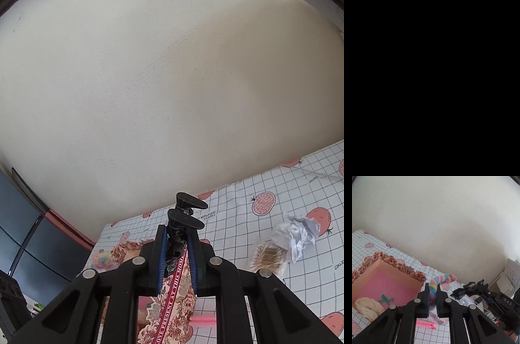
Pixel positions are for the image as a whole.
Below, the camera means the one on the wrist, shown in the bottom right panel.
**Report the depth value at the surface at (423, 253). [centimeters] Tell me briefly.**
Its depth is about 57.9 centimetres.

**What is the depth value of the fuzzy rainbow twist near (439, 280)? [centimeters] Tell me briefly.**
11.6 centimetres.

**closer to camera: the surface at (430, 276) or the floral box near (382, 279)? Tell me briefly.**
It's the floral box near (382, 279).

**Tell me how far it is between the fuzzy rainbow twist near (439, 280) and the floral box near (382, 279). [centimeters] Tell me briefly.**
It comes to 30.3 centimetres.

**Which one's further back, the surface at (453, 274) or the surface at (428, 273)? Tell me briefly.**
It's the surface at (453, 274).

**How far is the surface at (388, 285) to the surface at (453, 274)? [centimeters] Tell me briefly.**
Around 49.2 centimetres, point to point.

